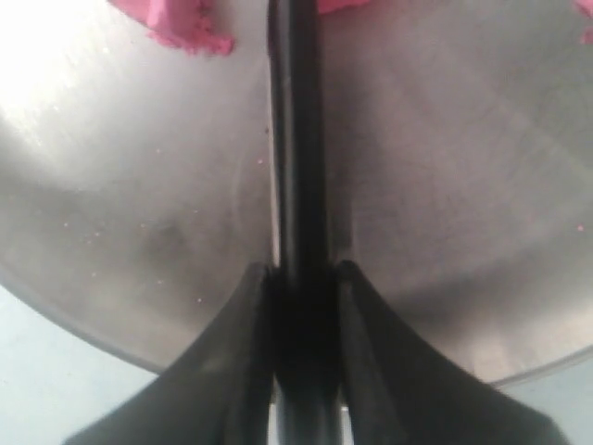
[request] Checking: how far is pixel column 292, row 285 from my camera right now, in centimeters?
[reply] That's 10.6 centimeters.
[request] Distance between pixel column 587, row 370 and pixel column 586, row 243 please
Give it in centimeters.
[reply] About 4.3 centimeters, straight-line.
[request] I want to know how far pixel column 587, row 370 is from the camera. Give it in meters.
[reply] That's 0.135 meters.
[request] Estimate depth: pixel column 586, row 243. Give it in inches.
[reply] Around 4.7 inches.
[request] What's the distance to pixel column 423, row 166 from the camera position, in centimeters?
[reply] Pixel column 423, row 166 sits about 12.0 centimeters away.
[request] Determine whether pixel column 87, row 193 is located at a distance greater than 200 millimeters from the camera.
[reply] Nope.
